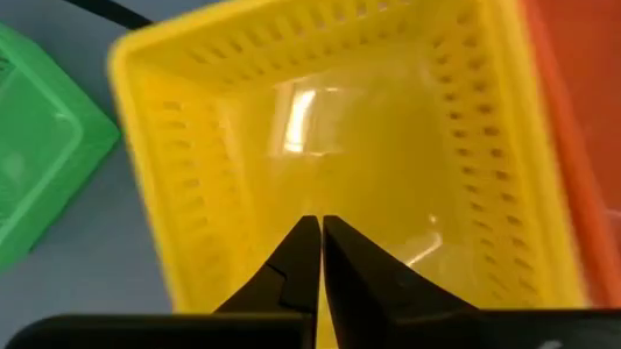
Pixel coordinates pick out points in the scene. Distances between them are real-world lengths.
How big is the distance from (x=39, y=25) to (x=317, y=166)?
0.218 meters

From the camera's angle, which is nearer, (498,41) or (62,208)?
(498,41)

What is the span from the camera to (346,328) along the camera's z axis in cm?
7.9

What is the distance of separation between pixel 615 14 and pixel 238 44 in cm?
18.5

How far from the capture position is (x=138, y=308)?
9.81 inches

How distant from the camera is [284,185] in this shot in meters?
0.183

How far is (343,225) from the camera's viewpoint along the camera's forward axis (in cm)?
9.9

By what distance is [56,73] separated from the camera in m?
0.225

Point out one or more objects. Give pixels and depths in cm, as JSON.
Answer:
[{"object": "yellow basket", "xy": [364, 118], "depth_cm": 17.6}]

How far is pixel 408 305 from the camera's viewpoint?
2.40 inches

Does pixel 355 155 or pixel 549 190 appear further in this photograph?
pixel 355 155

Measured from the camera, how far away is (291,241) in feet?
0.285

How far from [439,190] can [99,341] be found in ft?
0.525

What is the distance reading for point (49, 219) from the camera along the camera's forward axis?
0.804 feet

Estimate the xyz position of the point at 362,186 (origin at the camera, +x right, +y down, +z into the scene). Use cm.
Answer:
(2.4, 0.6, 17.9)

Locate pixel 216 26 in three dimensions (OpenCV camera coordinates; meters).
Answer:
(-0.028, -0.044, 0.112)

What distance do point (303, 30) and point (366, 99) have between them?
0.054 m

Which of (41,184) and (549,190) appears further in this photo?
(41,184)
